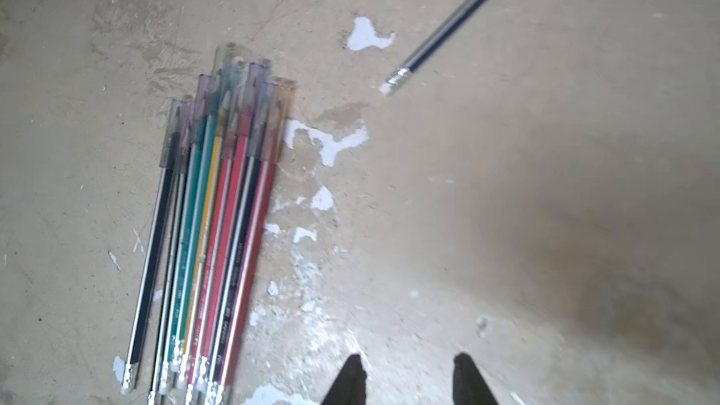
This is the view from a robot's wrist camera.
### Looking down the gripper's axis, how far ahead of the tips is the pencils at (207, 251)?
11.1 centimetres

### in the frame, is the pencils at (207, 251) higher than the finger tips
yes

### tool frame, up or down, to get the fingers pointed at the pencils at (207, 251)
down

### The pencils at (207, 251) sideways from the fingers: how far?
13.1 centimetres to the left

